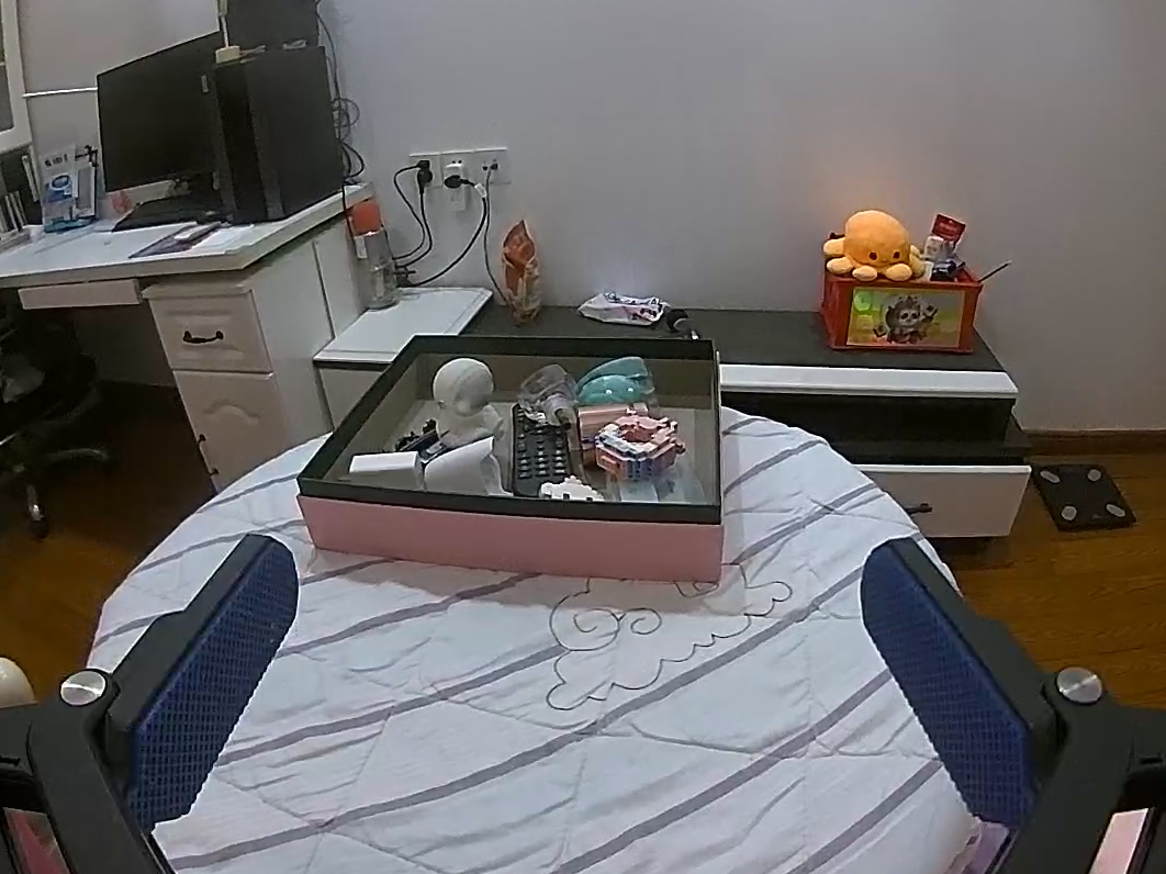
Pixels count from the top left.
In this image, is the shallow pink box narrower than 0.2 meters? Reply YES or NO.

NO

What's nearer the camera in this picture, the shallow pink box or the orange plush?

the shallow pink box

